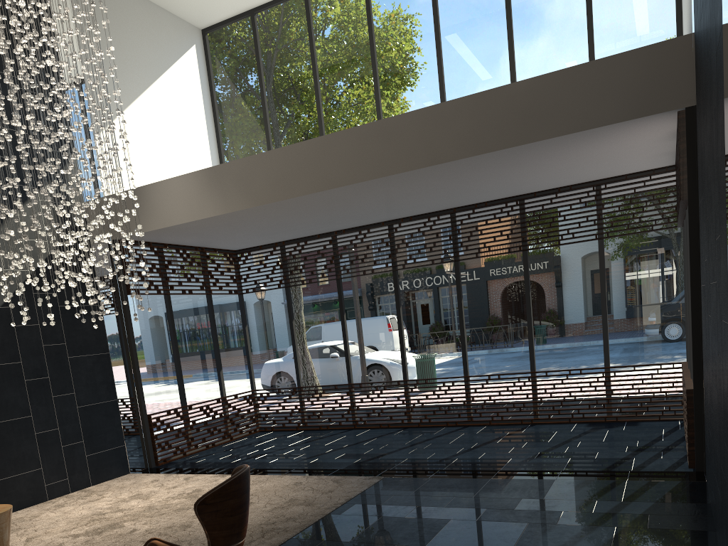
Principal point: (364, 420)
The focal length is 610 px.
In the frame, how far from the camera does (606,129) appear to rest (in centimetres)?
492

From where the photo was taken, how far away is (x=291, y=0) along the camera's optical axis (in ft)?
26.9

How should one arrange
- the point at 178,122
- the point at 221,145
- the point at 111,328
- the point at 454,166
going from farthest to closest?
the point at 221,145 > the point at 178,122 > the point at 111,328 > the point at 454,166

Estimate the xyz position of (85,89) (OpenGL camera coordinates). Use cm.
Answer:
(-257, 305, -566)

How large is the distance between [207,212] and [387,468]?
337 cm

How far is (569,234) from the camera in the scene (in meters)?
7.23

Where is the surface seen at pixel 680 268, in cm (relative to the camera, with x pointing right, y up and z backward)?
(351, 168, -680)

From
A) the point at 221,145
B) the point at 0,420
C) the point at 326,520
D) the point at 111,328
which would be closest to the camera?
the point at 326,520

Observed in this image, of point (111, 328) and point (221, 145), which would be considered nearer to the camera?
point (111, 328)

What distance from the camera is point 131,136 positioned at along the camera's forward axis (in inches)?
301

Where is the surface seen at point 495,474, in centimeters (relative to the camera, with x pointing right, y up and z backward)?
(120, -49, -558)

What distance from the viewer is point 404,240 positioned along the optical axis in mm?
8133

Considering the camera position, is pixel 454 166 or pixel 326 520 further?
pixel 454 166

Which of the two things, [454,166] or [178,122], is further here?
[178,122]

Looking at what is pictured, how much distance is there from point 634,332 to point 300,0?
6.16 m

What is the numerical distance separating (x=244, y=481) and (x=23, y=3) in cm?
475

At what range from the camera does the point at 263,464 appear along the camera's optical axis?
716 centimetres

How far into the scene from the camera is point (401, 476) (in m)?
5.89

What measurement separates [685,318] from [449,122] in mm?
3529

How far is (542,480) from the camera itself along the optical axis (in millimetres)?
5231

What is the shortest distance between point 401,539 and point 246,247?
20.5 feet

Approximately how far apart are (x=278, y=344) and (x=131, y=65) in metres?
4.02

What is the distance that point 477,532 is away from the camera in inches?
163
